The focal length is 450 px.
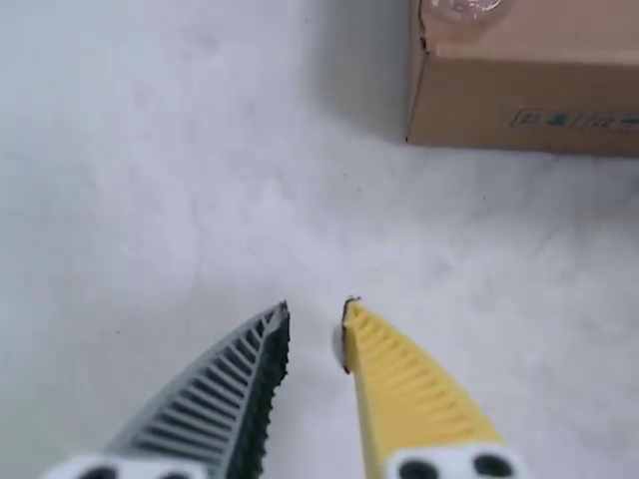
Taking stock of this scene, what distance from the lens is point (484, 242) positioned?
0.159 metres

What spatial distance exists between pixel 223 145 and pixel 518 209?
0.370 feet

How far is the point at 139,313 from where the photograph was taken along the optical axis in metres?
0.159

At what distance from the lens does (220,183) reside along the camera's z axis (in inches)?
6.74

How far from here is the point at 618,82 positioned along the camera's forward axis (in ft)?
0.424

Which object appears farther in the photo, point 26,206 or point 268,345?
point 26,206

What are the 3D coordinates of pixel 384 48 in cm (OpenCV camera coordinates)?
(2.6, -7.8, 18.4)

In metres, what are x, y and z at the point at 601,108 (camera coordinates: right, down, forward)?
(0.088, -0.041, 0.141)

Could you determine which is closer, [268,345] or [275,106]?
[268,345]

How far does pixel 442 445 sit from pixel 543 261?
0.314ft

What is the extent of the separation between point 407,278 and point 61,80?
6.39 inches

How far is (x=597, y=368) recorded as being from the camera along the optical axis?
14.5cm

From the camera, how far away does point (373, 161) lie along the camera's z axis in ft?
0.559

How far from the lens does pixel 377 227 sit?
0.163 metres

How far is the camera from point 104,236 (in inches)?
6.60

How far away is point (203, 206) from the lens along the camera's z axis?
0.555ft

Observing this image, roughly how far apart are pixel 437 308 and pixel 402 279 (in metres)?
0.015

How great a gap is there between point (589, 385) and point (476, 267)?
0.164 ft

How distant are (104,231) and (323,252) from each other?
8.2 centimetres

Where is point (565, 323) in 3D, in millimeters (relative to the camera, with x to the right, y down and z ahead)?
(81, 28, 150)
